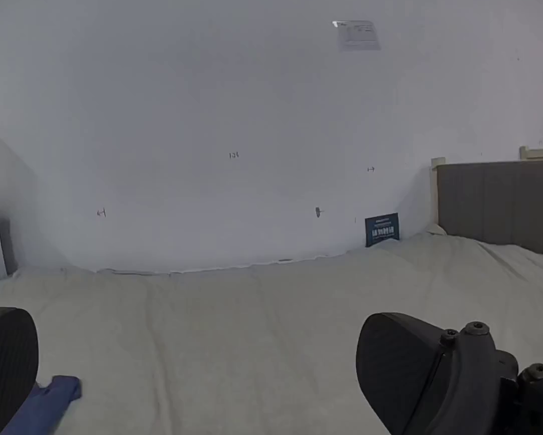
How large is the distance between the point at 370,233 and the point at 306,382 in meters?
0.93

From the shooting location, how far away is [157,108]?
1101mm

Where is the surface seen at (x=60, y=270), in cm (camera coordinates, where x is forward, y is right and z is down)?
(102.3, -90.7, 27.6)

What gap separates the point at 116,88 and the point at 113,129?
195mm

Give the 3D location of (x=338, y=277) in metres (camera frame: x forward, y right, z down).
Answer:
(0.930, 0.225, 0.198)

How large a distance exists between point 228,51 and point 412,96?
0.91 m

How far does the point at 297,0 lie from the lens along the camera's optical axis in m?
1.10

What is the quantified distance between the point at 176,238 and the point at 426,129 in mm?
1286

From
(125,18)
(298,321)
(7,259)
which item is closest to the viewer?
(298,321)

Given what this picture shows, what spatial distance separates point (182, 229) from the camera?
1191 millimetres

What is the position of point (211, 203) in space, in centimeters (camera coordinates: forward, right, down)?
(118.9, -25.4, -5.7)

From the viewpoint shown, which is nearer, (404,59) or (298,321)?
(298,321)

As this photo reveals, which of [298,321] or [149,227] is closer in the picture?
[298,321]

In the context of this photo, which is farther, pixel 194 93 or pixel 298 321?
pixel 194 93

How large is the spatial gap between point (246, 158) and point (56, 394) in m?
1.04

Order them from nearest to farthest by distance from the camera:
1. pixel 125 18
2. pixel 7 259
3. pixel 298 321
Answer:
pixel 298 321
pixel 125 18
pixel 7 259

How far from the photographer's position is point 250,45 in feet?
3.63

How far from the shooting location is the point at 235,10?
42.09 inches

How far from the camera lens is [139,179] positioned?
1.14 meters

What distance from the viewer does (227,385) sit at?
1.517ft

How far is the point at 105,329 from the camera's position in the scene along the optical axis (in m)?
0.61

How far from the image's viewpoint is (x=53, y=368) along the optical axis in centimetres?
42.4

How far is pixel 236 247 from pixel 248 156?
1.283 ft
